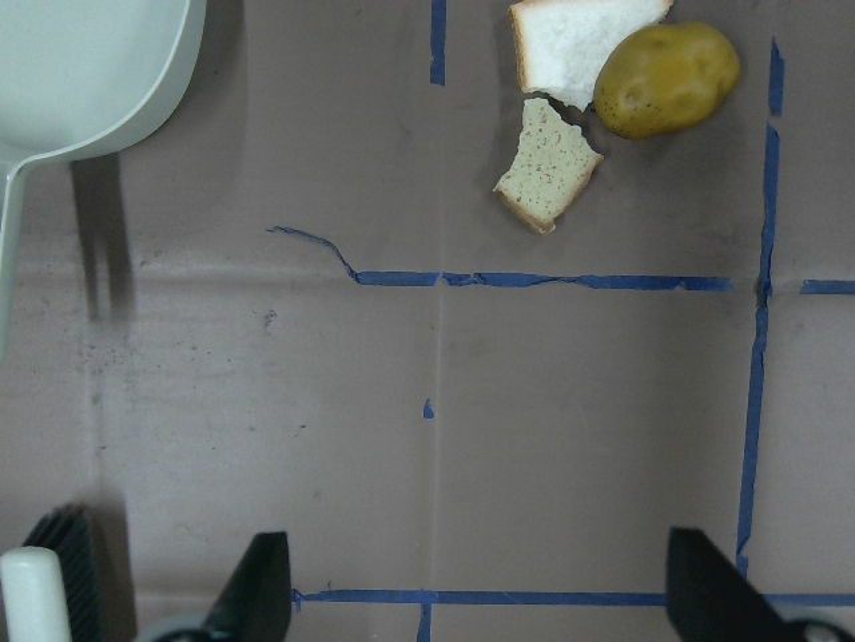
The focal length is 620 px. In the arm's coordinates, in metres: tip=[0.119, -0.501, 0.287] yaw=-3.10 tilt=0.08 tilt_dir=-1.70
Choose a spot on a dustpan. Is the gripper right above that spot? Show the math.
Dustpan: at (96, 72)
Spot straight below the gripper: (443, 387)
Error right in the picture ~ -0.234 m
Error up in the picture ~ 0.226 m
Picture right, in the arm's axes = (cos(yaw), sin(yaw)) = (cos(-3.10), sin(-3.10)) = (-0.999, -0.042)
Picture up, in the arm's axes = (-sin(yaw), cos(yaw)) = (0.042, -0.999)
Move = error right * picture right + error up * picture up = -0.234 * (-0.999, -0.042) + 0.226 * (0.042, -0.999) = (0.243, -0.216) m
Target = tip + move = (0.119, -0.501) + (0.243, -0.216) = (0.362, -0.717) m
Distance to move = sqrt(0.243**2 + (-0.216)**2) = 0.325 m
Lined up (within 0.02 m)? 0.325 >= 0.02, so no
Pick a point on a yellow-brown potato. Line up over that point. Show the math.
Yellow-brown potato: at (669, 74)
Spot straight below the gripper: (443, 387)
Error right in the picture ~ 0.141 m
Error up in the picture ~ 0.198 m
Picture right, in the arm's axes = (cos(yaw), sin(yaw)) = (cos(-3.10), sin(-3.10)) = (-0.999, -0.042)
Picture up, in the arm's axes = (-sin(yaw), cos(yaw)) = (0.042, -0.999)
Move = error right * picture right + error up * picture up = 0.141 * (-0.999, -0.042) + 0.198 * (0.042, -0.999) = (-0.133, -0.204) m
Target = tip + move = (0.119, -0.501) + (-0.133, -0.204) = (-0.014, -0.705) m
Distance to move = sqrt((-0.133)**2 + (-0.204)**2) = 0.244 m
Already lined up (within 0.02 m)? 0.244 >= 0.02, so no
